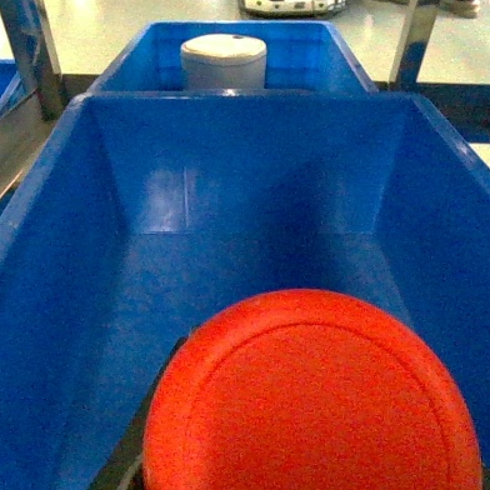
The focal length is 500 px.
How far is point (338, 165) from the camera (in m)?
0.555
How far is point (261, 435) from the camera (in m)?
0.061
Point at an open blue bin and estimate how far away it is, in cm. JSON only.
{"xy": [36, 248], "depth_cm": 35.2}
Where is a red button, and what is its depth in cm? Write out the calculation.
Position in the image: (313, 414)
Endpoints: (149, 411), (468, 411)
Span in pixels = 468 − 149 = 319 px
Real span ≈ 4.1 cm
Distance = focal length × real span / span in pixels = 500 × 4.1 / 319 = 6.4 cm
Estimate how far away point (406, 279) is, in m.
0.506
